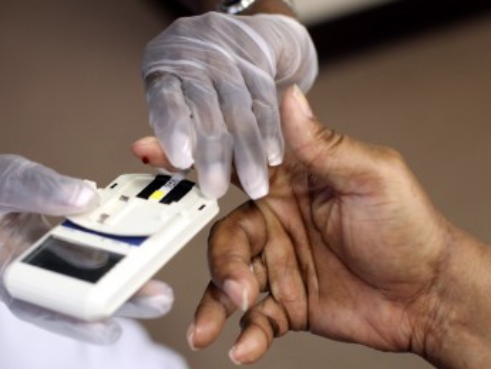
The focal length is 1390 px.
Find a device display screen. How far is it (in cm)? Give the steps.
Location: (73, 260)
Endpoints: (29, 254), (115, 264)
Size in pixels = √((115 − 29)² + (264 − 254)²) = 87 px
True size ≈ 4.9 cm
Distance from the camera = focal length × true size ÷ size in pixels = 1390 × 4.9 ÷ 87 = 78.3 cm
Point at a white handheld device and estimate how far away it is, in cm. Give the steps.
Location: (110, 245)
Endpoints: (22, 299), (201, 194)
Size in pixels = √((201 − 22)² + (299 − 194)²) = 208 px
True size ≈ 11.8 cm
Distance from the camera = focal length × true size ÷ size in pixels = 1390 × 11.8 ÷ 208 = 78.9 cm
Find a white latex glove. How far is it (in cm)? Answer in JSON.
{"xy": [12, 227], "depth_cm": 87.9}
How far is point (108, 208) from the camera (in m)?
0.828
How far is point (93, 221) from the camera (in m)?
0.814
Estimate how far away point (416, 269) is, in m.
0.883
